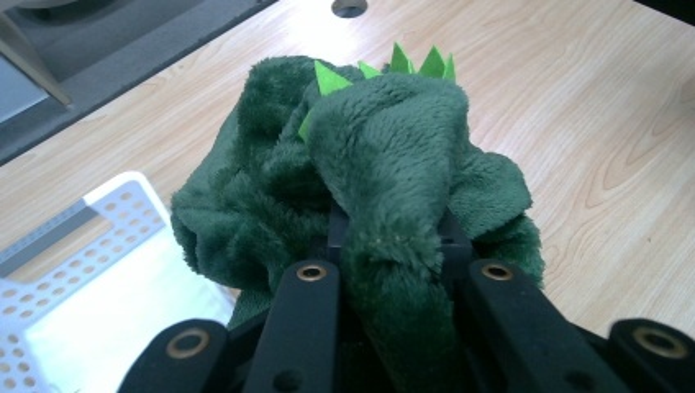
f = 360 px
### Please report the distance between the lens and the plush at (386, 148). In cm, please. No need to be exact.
8

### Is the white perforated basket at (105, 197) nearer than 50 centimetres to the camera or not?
yes

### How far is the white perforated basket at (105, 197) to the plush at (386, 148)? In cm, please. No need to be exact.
28

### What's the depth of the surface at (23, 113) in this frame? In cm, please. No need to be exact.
104

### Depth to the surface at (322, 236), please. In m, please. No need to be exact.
0.11

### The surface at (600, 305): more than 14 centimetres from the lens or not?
yes

